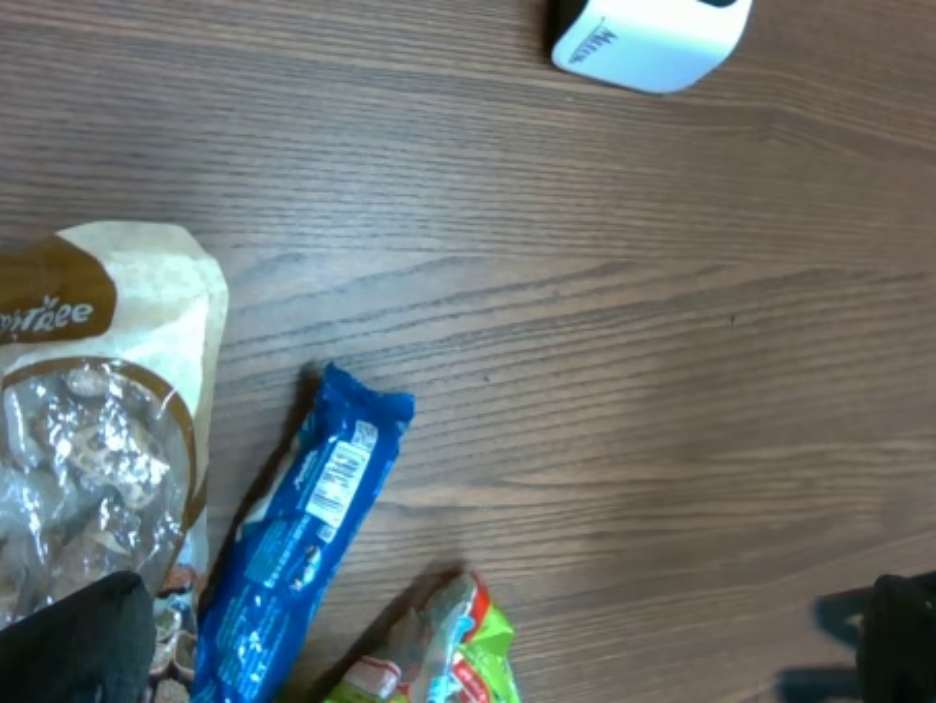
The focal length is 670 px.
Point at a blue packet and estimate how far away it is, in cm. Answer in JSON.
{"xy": [298, 528], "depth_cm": 29.3}
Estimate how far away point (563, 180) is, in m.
0.374
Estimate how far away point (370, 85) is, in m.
0.330
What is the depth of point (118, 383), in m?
0.253
